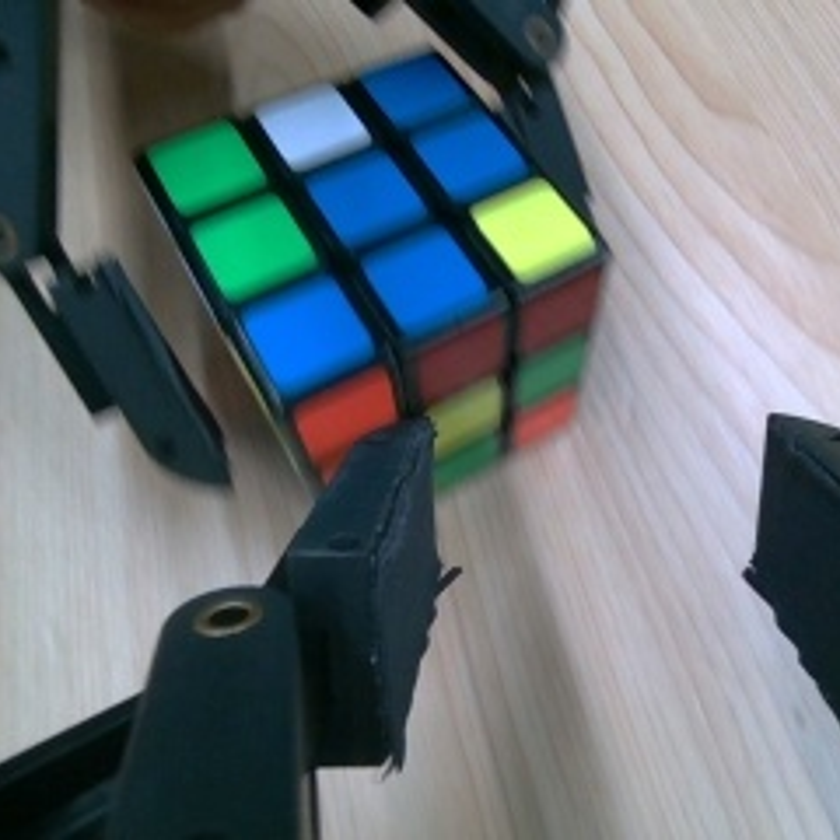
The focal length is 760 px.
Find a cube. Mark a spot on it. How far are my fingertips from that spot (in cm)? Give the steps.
Where the fingertips would meet: pixel (593, 478), depth ≈ 11.2 cm
Cube: pixel (393, 253), depth ≈ 9.4 cm
Ahead = object depth − fingertip depth = 9.4 − 11.2 = -1.8 cm
Right of the fingertips ≈ -2.6 cm
Down from the fingertips ≈ -2.9 cm
Distance = √(ahead² + right² + down²) = √((-1.8)² + (-2.6)² + (-2.9)²) = 4.3 cm
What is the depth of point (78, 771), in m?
0.062
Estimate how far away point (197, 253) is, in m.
0.105
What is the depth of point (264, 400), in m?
0.087
